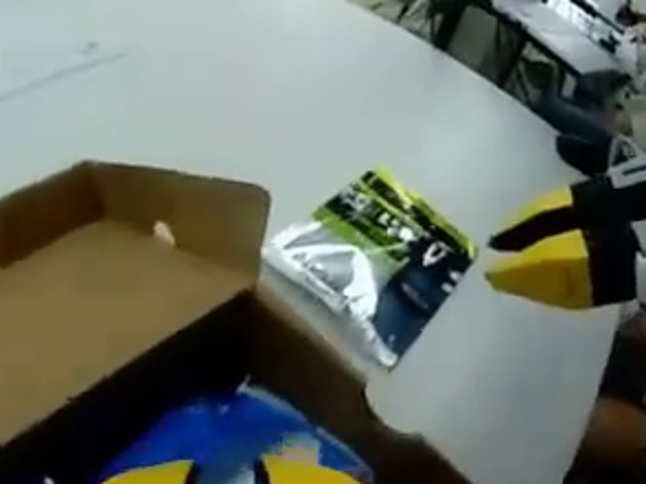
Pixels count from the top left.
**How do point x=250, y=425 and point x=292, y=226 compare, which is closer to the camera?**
point x=250, y=425

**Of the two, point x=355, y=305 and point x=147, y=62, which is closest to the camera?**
point x=355, y=305

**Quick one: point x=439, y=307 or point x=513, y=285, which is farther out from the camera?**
point x=439, y=307

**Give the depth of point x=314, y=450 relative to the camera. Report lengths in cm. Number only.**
18.8

